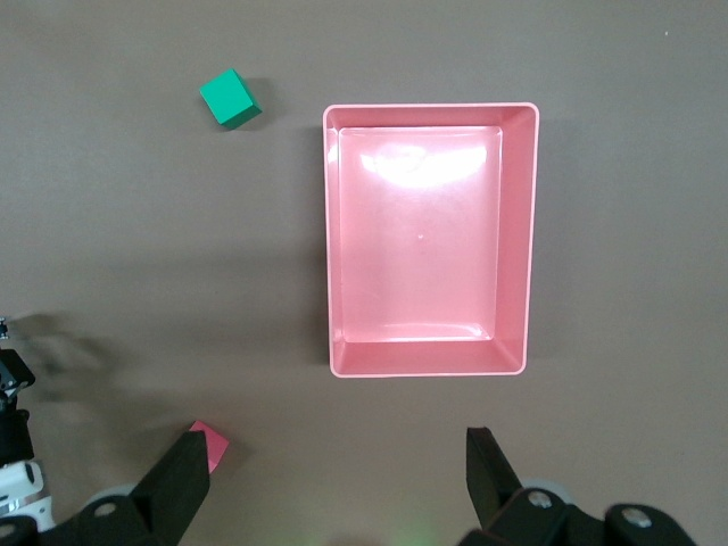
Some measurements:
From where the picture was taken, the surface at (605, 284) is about 622 mm away.
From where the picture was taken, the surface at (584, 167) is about 591 mm away.
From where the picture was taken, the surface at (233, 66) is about 567 mm away.
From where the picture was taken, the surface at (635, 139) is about 584 mm away.
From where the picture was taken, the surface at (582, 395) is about 655 mm away.
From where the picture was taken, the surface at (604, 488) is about 687 mm away.
